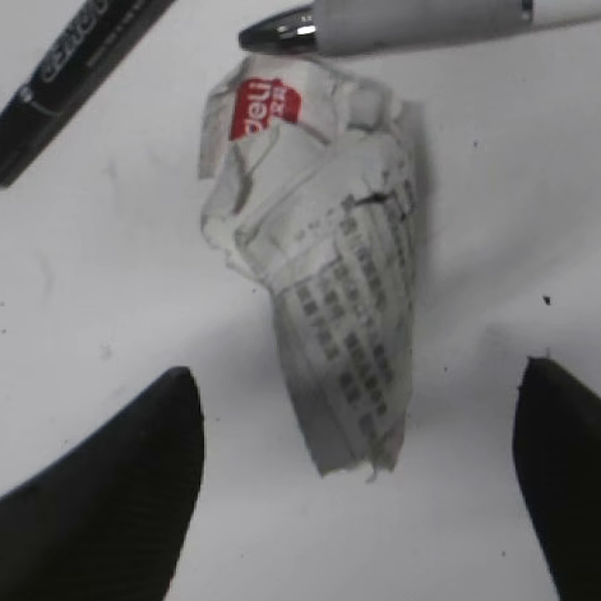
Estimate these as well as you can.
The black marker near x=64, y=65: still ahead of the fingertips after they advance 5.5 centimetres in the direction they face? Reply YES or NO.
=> NO.
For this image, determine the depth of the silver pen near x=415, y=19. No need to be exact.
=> Around 12 centimetres.
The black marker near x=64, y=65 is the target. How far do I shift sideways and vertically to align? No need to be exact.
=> 6 centimetres to the left and 6 centimetres up.
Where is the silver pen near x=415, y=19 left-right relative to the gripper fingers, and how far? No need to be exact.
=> 1 centimetre to the right.
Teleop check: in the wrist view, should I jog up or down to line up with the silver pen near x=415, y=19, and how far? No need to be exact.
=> 7 centimetres up.
